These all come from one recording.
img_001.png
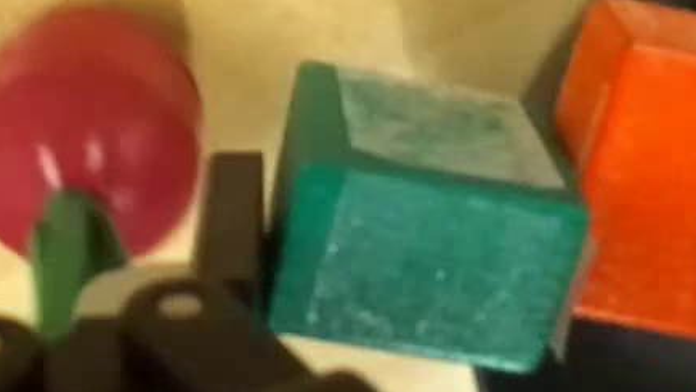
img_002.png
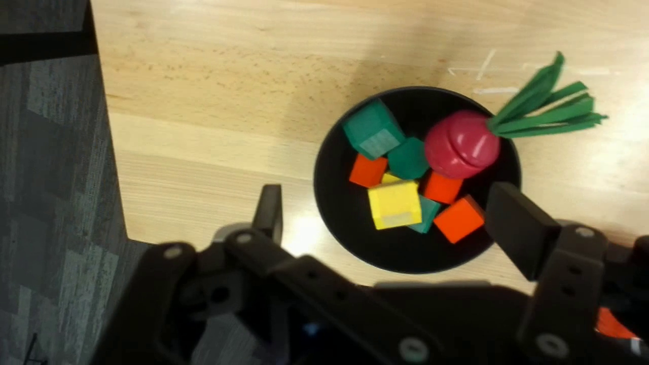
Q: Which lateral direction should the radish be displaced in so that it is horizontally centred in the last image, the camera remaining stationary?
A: Left
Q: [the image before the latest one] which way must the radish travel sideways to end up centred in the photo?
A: Right
